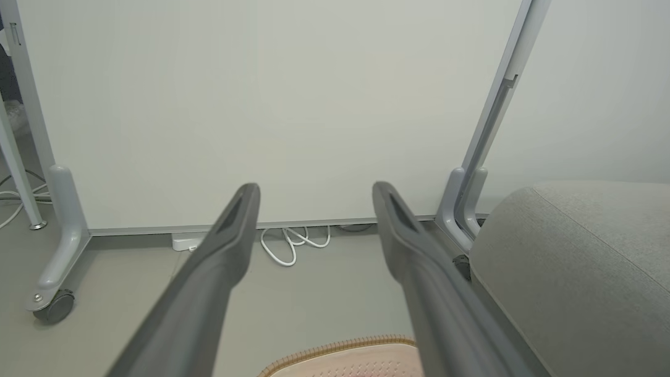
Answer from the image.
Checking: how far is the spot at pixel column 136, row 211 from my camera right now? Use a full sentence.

In this image, the depth of the spot at pixel column 136, row 211 is roughly 68.7 centimeters.

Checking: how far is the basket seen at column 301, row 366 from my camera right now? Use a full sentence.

In this image, the depth of the basket seen at column 301, row 366 is roughly 43.6 centimeters.

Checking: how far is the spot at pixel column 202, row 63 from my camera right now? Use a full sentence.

In this image, the depth of the spot at pixel column 202, row 63 is roughly 55.5 centimeters.

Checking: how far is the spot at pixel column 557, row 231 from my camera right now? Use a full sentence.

In this image, the depth of the spot at pixel column 557, row 231 is roughly 51.1 centimeters.

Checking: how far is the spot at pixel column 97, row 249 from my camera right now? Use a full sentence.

In this image, the depth of the spot at pixel column 97, row 249 is roughly 73.4 centimeters.

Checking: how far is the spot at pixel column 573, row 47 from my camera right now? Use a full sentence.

In this image, the depth of the spot at pixel column 573, row 47 is roughly 72.8 centimeters.

